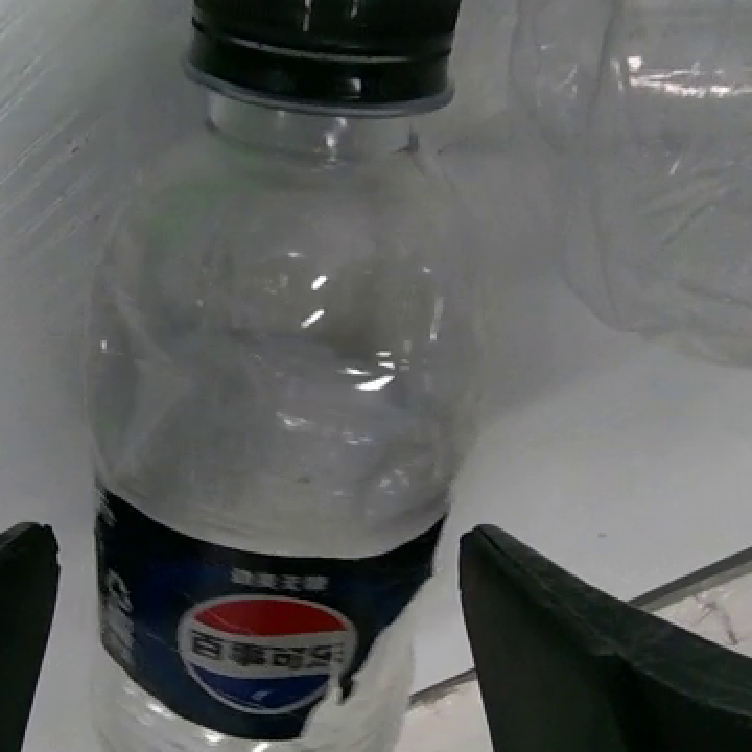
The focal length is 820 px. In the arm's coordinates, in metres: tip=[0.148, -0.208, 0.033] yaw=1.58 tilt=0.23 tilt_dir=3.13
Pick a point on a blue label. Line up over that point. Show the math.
Blue label: pixel (239, 640)
Going straight down, the gripper lands at: (258, 533)
Offset right in the image ≈ -0.001 m
Offset up in the image ≈ 0.015 m (as if seen from straight overhead; perspective puts the point's pixel below the landing spot)
Image right, in the arm's axes = (cos(yaw), sin(yaw)) = (cos(1.58), sin(1.58)) = (-0.009, 1.000)
Image up, in the arm's axes = (-sin(yaw), cos(yaw)) = (-1.000, -0.009)
Move = offset right × image right + offset up × image up = -0.001 × (-0.009, 1.000) + 0.015 × (-1.000, -0.009) = (-0.015, -0.001) m
New position = tip + move = (0.148, -0.208) + (-0.015, -0.001) = (0.133, -0.209) m
Length of the move = √((-0.015)² + (-0.001)²) = 0.015 m
Lined up to begin with (within 0.02 m)? 0.015 < 0.02, so yes
